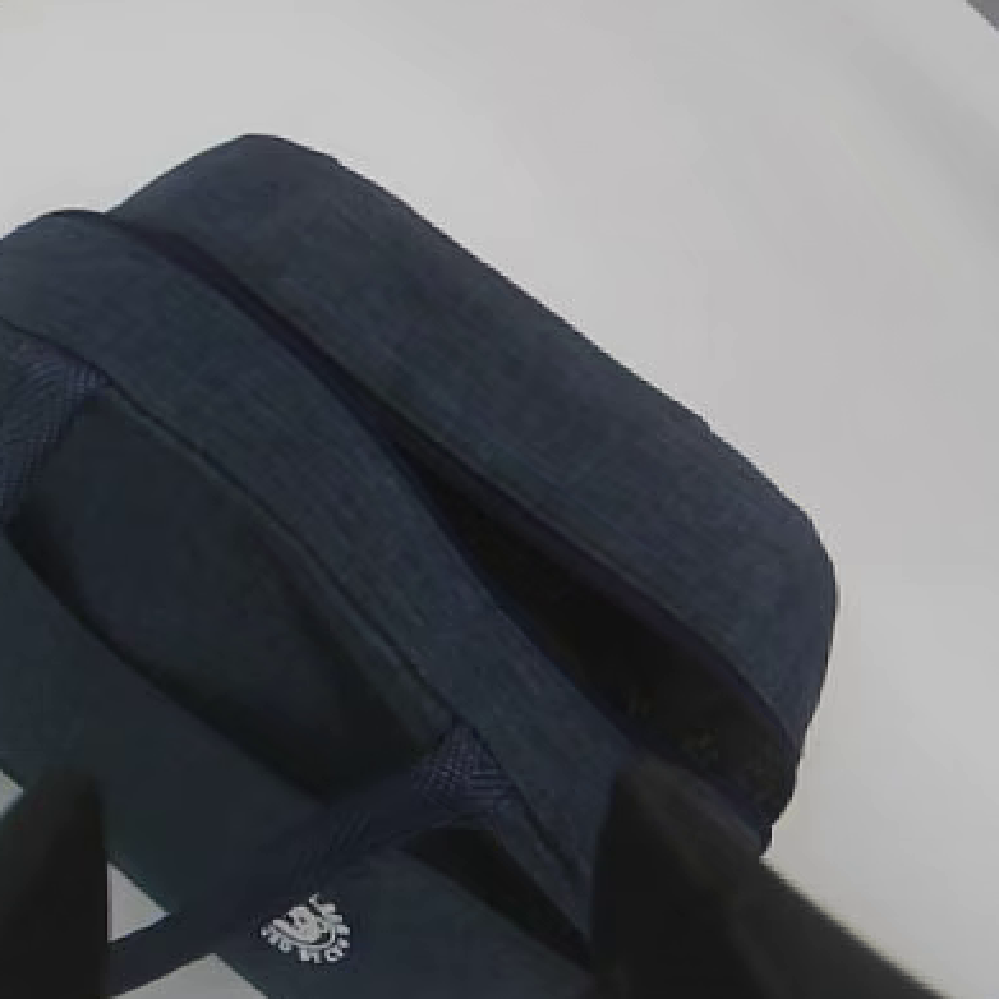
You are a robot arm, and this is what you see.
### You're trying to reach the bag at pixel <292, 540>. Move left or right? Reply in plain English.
Left, I think.

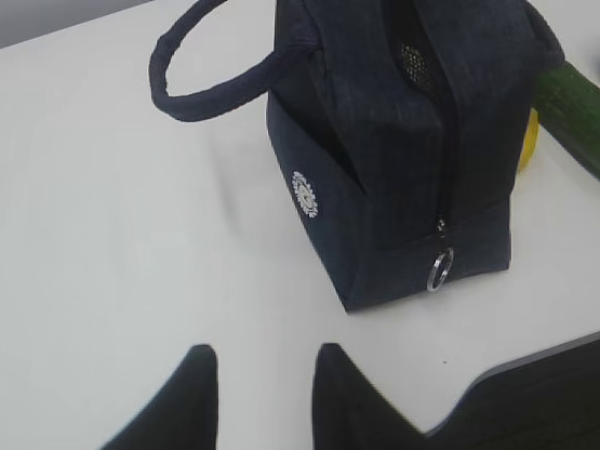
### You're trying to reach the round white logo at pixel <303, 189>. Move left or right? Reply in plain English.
Right, I think.

